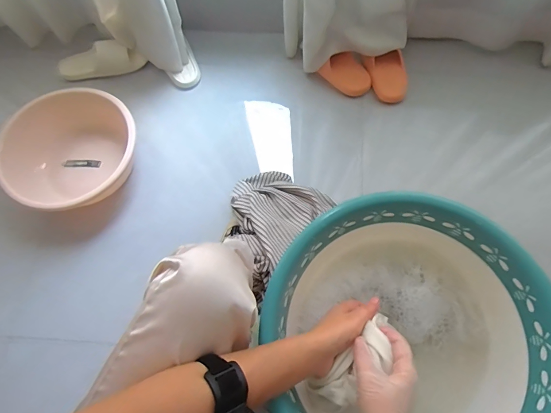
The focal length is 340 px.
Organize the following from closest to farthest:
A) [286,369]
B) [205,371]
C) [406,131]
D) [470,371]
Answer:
1. [205,371]
2. [286,369]
3. [470,371]
4. [406,131]

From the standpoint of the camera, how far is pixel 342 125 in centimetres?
143.2

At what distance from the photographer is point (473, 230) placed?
453 millimetres

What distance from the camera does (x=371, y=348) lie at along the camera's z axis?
15.84 inches

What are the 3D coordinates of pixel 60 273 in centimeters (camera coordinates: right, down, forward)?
(-63.3, 20.0, 105.8)

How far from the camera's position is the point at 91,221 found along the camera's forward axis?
101.7 centimetres

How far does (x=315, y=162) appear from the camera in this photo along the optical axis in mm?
1629

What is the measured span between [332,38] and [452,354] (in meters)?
0.790

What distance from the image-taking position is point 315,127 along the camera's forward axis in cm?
142.7

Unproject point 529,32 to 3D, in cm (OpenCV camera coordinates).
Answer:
(74.6, -51.0, 95.2)

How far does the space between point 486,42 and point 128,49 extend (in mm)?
1090

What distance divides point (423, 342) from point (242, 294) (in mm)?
309

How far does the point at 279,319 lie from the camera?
1.457 feet

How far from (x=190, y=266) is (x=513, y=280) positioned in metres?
0.414

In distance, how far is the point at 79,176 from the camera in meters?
0.932

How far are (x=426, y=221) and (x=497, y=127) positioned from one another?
122.1 centimetres

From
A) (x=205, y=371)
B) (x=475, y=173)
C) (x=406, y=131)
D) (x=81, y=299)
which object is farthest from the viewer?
(x=475, y=173)

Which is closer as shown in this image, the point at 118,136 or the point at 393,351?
the point at 393,351

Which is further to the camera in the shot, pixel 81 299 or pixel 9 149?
pixel 81 299

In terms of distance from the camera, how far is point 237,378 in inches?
13.32

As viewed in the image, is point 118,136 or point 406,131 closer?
point 118,136

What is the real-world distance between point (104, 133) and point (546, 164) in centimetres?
179.4

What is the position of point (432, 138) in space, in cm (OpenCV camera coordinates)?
(72.6, -31.2, 152.2)
